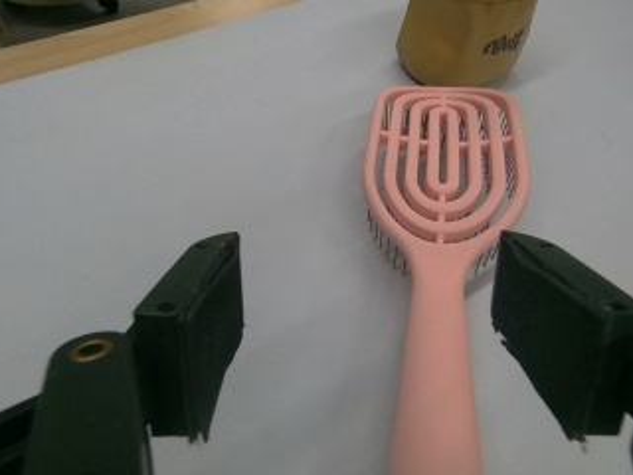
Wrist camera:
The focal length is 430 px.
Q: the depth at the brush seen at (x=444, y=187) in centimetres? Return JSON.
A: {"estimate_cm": 19.0}
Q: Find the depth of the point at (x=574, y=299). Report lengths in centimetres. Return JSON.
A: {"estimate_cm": 7.4}
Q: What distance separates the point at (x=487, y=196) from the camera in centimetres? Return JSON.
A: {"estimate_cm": 18.8}
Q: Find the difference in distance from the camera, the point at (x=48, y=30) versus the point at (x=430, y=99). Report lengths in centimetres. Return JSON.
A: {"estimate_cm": 132.3}
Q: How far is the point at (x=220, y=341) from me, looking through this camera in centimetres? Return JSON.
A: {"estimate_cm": 8.4}
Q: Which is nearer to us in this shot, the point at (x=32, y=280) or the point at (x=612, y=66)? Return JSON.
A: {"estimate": "point at (x=32, y=280)"}
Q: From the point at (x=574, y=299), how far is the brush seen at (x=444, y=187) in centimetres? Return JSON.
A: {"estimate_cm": 12.2}
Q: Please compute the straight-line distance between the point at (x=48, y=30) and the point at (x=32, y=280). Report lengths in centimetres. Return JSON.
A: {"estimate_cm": 176.7}
